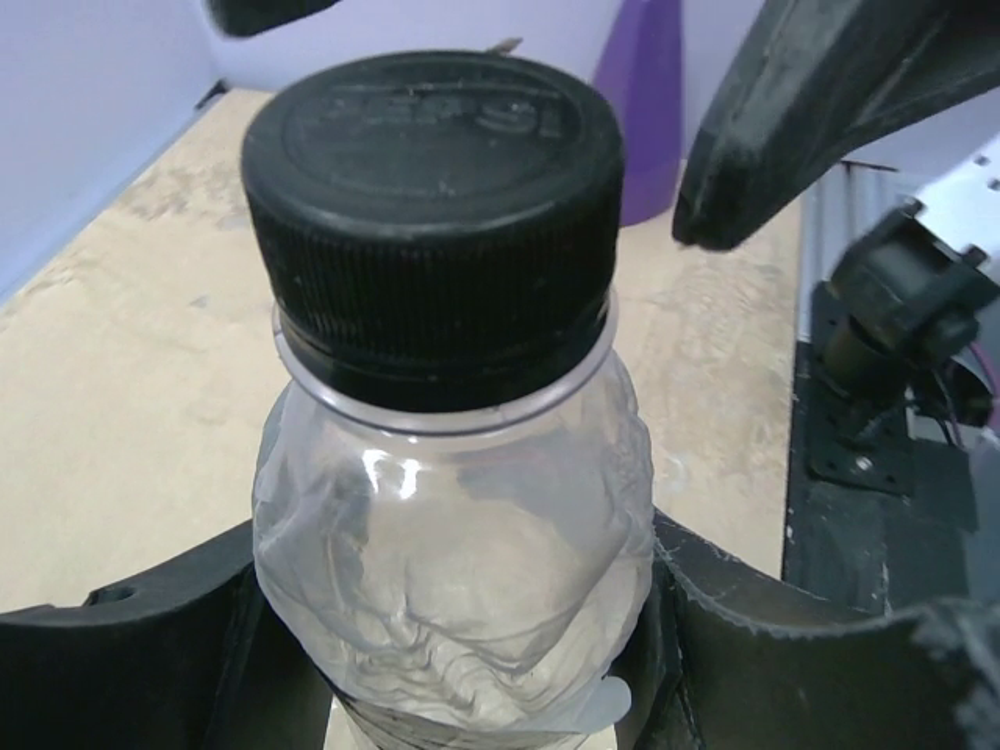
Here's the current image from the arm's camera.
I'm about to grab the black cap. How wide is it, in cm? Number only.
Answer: 3.3
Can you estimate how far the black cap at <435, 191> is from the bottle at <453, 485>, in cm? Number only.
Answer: 3.3
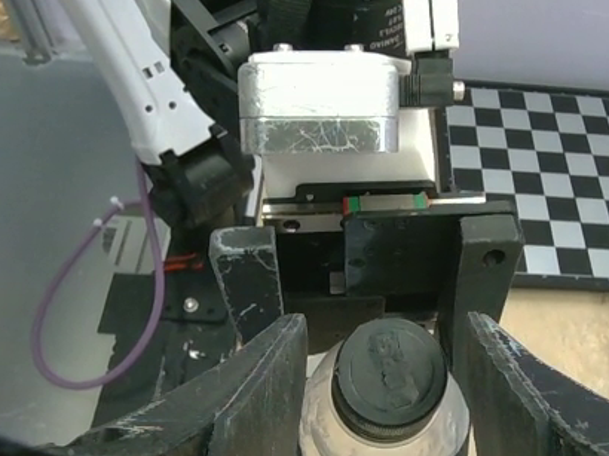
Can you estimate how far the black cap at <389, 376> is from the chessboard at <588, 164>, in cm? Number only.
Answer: 62.8
